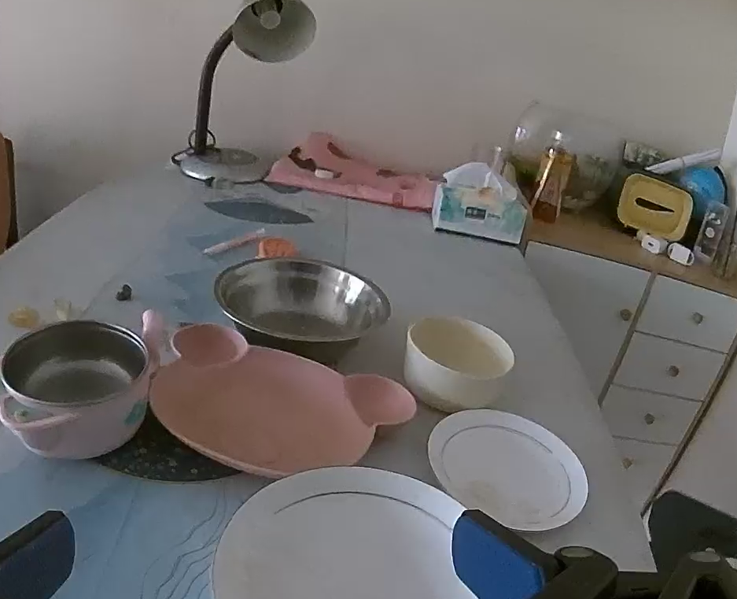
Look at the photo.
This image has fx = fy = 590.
So which is further, pixel (x=673, y=433) or pixel (x=29, y=447)? Tell me briefly. Answer: Farther: pixel (x=673, y=433)
i need the depth for pixel (x=639, y=98)
Answer in a sentence. Answer: It's roughly 4.3 ft from the lens.
Camera distance of pixel (x=579, y=128)? Answer in a sentence. Answer: That's 4.2 ft.
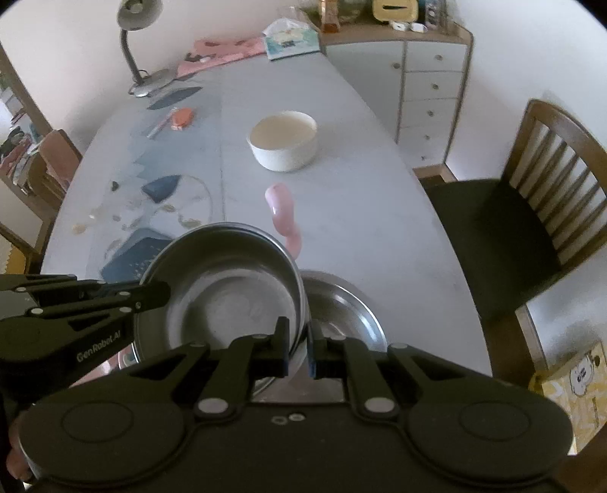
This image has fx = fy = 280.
So which is further, pixel (x=142, y=252) or pixel (x=239, y=253)? Tell me briefly. Answer: Farther: pixel (x=142, y=252)
i need the depth for pixel (x=122, y=119)
Answer in a sentence. Answer: It's roughly 2.4 ft from the lens.
Camera distance of pixel (x=183, y=43)? Answer in a sentence. Answer: That's 2.8 ft.
